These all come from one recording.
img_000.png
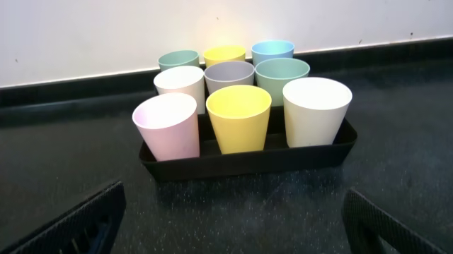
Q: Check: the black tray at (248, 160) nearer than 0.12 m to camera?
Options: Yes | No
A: No
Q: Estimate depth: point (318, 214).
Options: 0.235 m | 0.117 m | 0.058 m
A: 0.235 m
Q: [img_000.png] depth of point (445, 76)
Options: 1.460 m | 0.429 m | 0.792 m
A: 0.429 m
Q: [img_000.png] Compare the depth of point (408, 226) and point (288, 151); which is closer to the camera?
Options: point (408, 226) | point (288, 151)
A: point (408, 226)
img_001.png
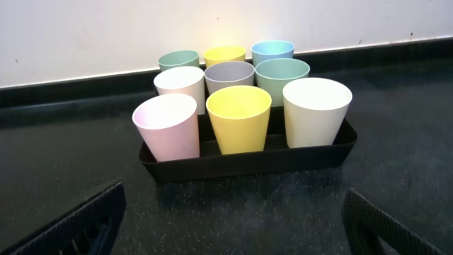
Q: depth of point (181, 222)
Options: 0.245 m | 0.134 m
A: 0.245 m
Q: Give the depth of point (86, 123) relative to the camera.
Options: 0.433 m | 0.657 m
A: 0.433 m
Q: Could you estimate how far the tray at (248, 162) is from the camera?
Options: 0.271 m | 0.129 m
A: 0.271 m
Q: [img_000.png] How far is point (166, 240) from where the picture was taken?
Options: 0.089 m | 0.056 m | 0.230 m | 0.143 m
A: 0.230 m
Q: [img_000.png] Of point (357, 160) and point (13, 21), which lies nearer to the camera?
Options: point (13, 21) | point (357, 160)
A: point (357, 160)
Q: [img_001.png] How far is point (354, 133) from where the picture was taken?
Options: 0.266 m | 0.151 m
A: 0.266 m
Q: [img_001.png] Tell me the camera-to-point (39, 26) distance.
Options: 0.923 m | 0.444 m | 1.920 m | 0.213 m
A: 0.444 m
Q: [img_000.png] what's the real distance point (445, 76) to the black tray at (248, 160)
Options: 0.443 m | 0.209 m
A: 0.443 m
